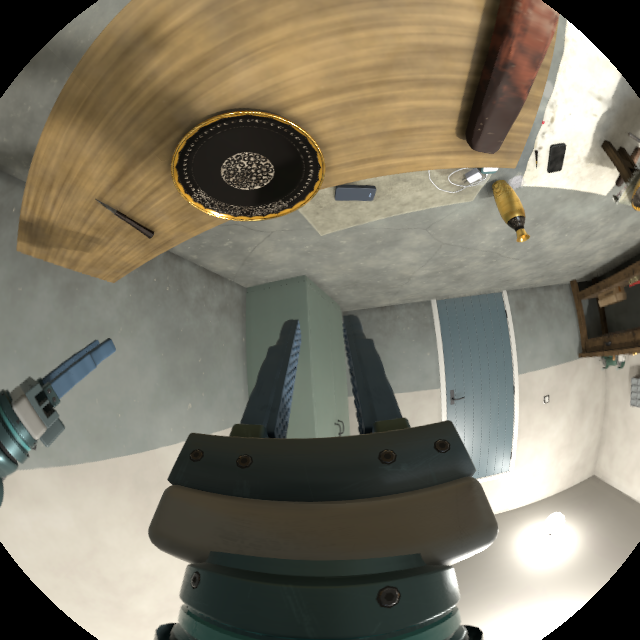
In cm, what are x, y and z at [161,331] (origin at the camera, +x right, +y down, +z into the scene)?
(-69.8, 5.1, 86.9)

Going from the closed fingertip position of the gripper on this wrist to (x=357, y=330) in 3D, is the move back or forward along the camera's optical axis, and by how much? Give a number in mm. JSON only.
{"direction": "back", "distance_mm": 29}

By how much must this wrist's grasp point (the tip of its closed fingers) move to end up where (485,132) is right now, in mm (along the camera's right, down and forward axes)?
(152, -179, -40)

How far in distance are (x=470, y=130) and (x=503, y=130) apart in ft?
0.113

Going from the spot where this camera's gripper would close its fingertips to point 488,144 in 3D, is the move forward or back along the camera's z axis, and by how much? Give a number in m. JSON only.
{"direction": "back", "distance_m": 0.028}

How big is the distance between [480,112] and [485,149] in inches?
1.82

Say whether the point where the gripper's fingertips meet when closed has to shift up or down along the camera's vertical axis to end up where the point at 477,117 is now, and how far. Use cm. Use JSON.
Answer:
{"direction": "up", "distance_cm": 18.7}

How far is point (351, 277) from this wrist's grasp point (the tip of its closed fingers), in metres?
1.393

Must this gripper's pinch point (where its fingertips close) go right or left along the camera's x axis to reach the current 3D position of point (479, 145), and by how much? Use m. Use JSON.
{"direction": "right", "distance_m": 0.155}

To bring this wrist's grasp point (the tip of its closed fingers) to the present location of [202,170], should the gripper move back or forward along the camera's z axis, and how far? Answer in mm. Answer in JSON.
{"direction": "forward", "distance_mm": 32}

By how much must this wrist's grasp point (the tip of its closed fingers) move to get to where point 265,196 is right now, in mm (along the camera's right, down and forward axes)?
(-70, -162, 96)

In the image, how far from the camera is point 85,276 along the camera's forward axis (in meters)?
0.525

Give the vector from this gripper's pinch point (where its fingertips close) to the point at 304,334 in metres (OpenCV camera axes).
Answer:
(-0.091, 0.078, 1.186)

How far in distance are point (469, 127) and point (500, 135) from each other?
0.106ft

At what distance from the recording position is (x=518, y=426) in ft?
5.435

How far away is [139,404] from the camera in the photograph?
695 millimetres

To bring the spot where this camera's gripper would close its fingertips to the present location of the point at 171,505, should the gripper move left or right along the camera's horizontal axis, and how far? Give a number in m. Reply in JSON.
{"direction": "left", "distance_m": 0.037}

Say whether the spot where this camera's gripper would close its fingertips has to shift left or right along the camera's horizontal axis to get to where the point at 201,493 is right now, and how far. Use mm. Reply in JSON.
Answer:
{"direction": "left", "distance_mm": 30}

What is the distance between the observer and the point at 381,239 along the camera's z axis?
103.5 cm

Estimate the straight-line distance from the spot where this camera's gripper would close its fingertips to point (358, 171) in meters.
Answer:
0.195
